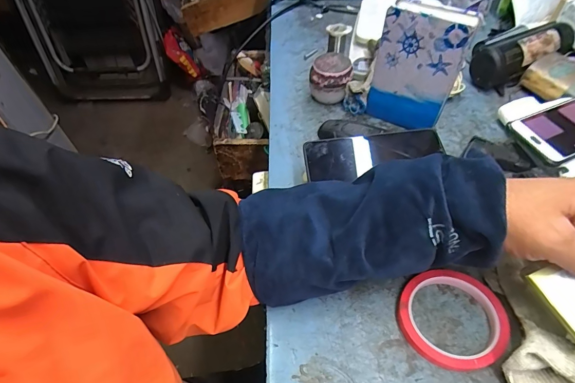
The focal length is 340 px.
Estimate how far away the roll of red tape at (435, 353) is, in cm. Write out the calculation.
Edges: (397, 320), (509, 320)
True size ≈ 11.1 cm
Size in pixels = 509 - 397 = 112 px
Distance = focal length * true size / size in pixels = 340 * 11.1 / 112 = 33.7 cm
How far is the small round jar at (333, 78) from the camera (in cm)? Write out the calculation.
Edges: (330, 52), (330, 104)
True size ≈ 7.9 cm
Size in pixels = 104 - 52 = 52 px
Distance = focal length * true size / size in pixels = 340 * 7.9 / 52 = 51.7 cm
